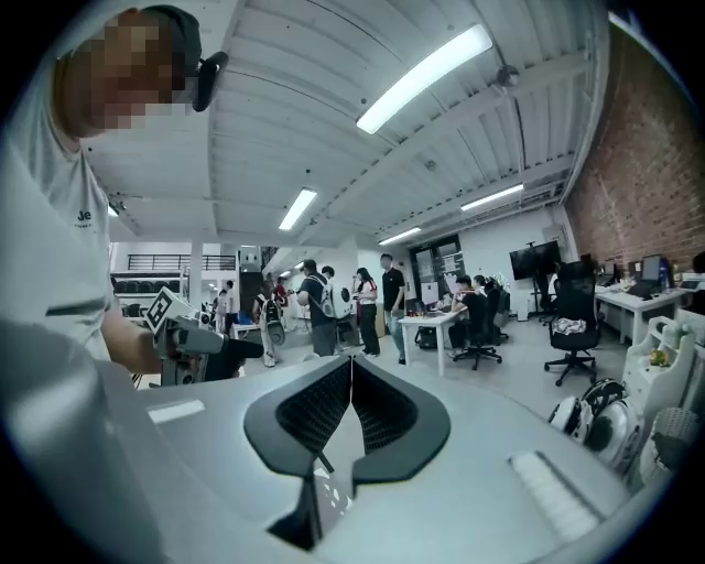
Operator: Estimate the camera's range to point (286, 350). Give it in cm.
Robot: About 370.4 centimetres from the camera.
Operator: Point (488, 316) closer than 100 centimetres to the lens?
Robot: No.
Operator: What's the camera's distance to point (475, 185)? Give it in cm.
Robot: About 257.1 centimetres from the camera.
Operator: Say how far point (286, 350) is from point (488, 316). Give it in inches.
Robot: My estimate is 160.0 inches.
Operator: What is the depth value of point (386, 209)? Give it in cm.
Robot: I'd say 347.7 centimetres.
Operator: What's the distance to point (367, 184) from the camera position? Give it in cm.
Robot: Somewhere near 226.4 centimetres.
